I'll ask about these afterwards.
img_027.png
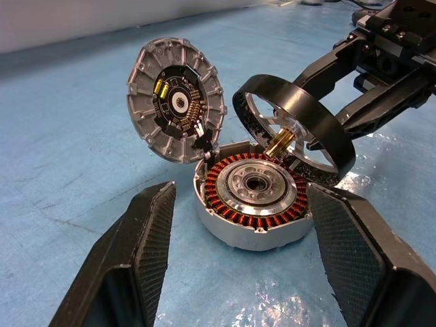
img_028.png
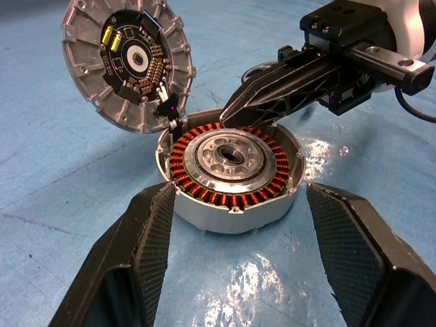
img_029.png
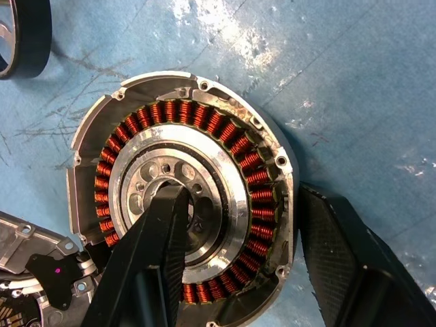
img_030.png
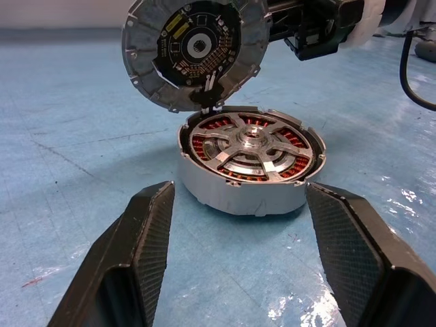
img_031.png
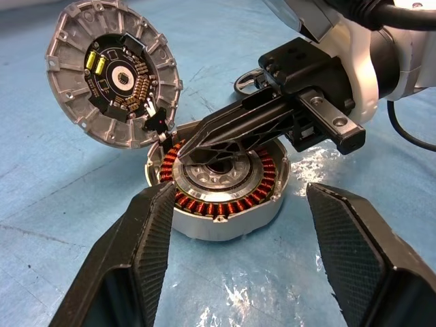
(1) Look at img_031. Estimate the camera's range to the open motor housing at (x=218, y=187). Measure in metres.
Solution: 0.166 m
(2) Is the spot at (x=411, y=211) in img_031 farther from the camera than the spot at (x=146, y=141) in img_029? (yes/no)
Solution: Yes
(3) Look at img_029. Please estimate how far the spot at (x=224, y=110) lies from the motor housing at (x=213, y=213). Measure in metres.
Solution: 0.038 m
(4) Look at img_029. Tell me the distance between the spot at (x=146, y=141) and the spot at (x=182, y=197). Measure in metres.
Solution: 0.028 m
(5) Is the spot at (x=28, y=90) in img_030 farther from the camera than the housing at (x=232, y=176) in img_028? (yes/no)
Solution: Yes
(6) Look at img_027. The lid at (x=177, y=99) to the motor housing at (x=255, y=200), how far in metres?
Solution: 0.094 m
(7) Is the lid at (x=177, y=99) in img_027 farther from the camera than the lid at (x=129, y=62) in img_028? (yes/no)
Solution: Yes
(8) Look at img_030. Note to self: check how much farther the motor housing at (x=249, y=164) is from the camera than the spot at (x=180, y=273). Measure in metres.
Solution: 0.033 m
